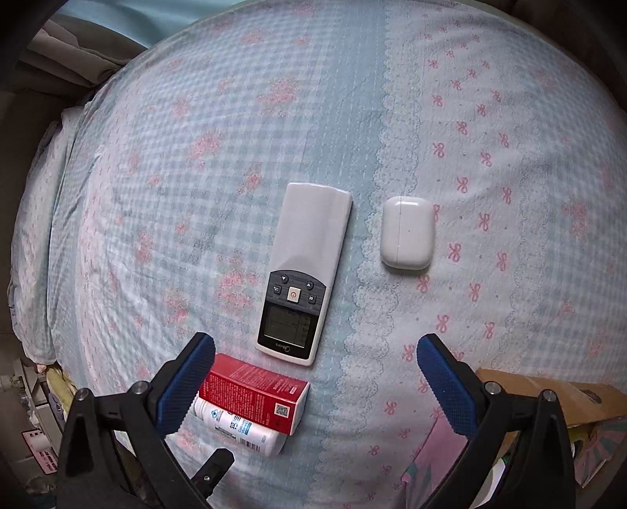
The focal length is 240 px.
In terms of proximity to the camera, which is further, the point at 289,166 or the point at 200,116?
the point at 200,116

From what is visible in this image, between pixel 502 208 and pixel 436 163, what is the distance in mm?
75

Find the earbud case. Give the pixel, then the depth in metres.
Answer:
(408, 238), 0.175 metres

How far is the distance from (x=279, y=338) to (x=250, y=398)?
0.210 ft

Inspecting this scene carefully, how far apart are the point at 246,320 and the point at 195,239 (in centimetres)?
10.6

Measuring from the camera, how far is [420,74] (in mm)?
176

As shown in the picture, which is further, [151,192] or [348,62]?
[151,192]

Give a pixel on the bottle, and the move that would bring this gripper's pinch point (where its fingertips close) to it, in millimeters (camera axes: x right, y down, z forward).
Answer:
(243, 429), offset (-69, 119, 58)

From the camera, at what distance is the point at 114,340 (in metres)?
0.29

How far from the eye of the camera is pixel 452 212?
0.580 ft

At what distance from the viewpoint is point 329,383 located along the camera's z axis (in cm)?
20.8

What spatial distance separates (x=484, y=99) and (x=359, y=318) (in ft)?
0.88

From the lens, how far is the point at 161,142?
262mm

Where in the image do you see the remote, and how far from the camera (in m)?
(306, 270), 0.197 m

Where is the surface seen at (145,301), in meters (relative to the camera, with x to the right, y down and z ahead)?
(-0.230, 0.046, 0.268)

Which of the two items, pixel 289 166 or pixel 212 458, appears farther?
pixel 289 166

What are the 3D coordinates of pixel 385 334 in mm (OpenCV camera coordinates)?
(61, 58, 197)

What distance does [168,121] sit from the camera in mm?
261

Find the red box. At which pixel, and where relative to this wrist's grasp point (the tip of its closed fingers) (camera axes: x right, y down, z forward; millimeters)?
(255, 394), offset (-53, 74, 58)

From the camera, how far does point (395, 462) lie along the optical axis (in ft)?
0.62

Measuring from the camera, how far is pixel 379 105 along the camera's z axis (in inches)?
7.47
